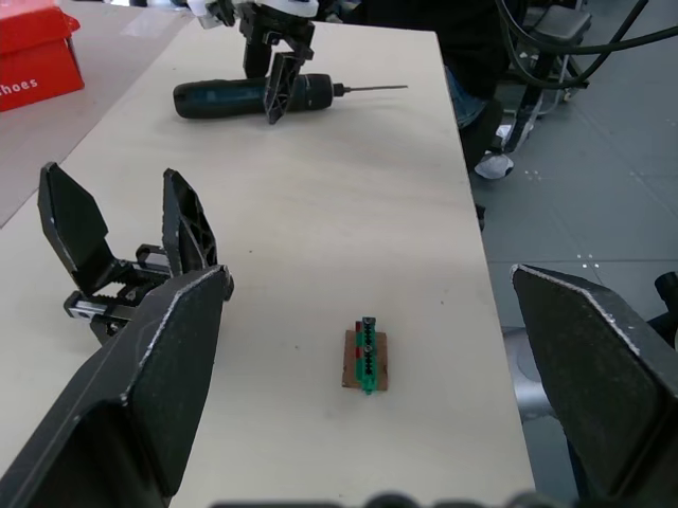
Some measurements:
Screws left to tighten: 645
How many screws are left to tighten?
645 screws
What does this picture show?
Black robot grippers around a pale tabletop that holds a small green part on a brown piece, a power screwdriver and a red box.
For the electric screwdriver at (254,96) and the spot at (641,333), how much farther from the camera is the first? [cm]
The offset in depth of the electric screwdriver at (254,96) relative to the spot at (641,333) is 38.0 centimetres.
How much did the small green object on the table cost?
I can't tell its price from the photo.
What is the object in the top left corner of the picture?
A red box
